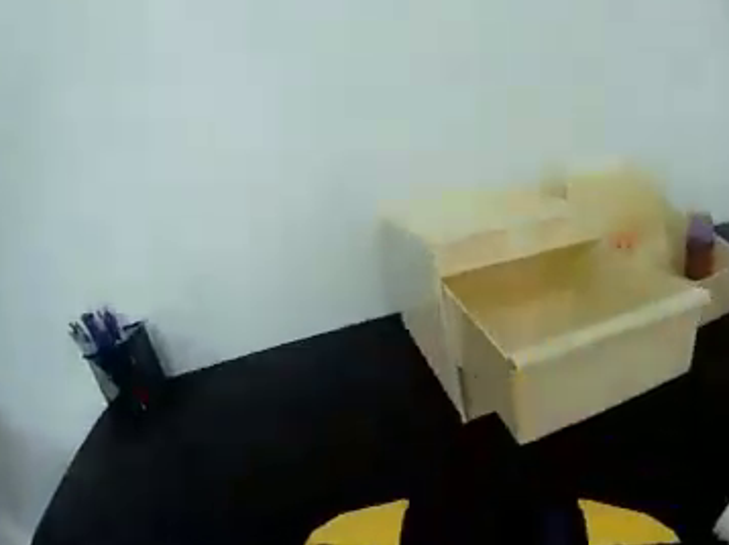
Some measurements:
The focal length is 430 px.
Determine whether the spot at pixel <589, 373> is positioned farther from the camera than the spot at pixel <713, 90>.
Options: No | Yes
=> No
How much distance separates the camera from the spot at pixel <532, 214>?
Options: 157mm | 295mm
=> 295mm
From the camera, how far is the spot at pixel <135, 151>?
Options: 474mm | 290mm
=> 474mm
